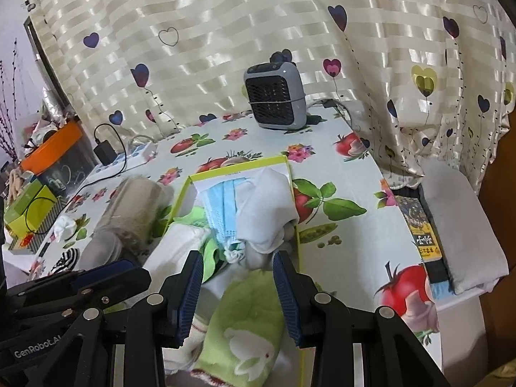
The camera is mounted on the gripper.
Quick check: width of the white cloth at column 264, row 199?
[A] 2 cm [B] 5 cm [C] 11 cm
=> B
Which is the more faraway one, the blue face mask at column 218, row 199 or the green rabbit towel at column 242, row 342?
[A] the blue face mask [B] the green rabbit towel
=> A
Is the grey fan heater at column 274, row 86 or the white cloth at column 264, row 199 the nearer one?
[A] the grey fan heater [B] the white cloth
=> B
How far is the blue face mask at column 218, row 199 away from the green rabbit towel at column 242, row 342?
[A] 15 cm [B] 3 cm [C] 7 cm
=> A
